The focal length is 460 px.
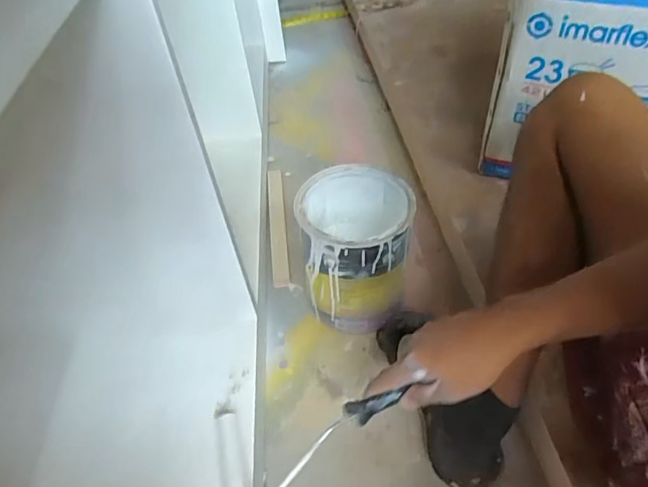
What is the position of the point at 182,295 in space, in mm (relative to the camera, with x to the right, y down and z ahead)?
(-184, 68, 620)

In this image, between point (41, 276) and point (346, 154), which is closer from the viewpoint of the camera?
point (41, 276)

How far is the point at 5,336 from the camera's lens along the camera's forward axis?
0.566 meters

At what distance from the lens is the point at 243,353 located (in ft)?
2.112

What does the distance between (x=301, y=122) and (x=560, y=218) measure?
2.658ft

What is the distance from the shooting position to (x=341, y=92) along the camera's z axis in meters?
1.218

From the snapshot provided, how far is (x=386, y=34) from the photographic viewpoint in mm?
1130

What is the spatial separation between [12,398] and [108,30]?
0.436 meters

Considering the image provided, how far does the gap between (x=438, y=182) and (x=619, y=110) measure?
339 millimetres

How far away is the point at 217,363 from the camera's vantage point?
0.635 m

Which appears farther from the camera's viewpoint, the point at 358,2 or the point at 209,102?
the point at 358,2

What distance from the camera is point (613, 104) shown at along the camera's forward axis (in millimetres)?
481

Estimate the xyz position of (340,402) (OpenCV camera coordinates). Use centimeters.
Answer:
(2.4, 22.3, 65.1)

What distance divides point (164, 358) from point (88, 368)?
8.8 centimetres

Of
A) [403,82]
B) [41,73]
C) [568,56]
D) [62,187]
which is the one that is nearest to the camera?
[41,73]

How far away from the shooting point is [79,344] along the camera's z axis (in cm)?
59.7

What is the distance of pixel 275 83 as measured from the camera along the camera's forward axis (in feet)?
4.160

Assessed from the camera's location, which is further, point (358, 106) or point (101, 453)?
point (358, 106)

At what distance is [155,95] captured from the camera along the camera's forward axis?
18.16 inches

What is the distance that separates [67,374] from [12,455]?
97 mm

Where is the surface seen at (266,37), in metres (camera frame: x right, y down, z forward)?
(-0.152, -0.553, 1.255)

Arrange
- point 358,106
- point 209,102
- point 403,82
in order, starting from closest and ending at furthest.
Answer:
point 209,102 < point 403,82 < point 358,106

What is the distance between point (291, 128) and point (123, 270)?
699mm
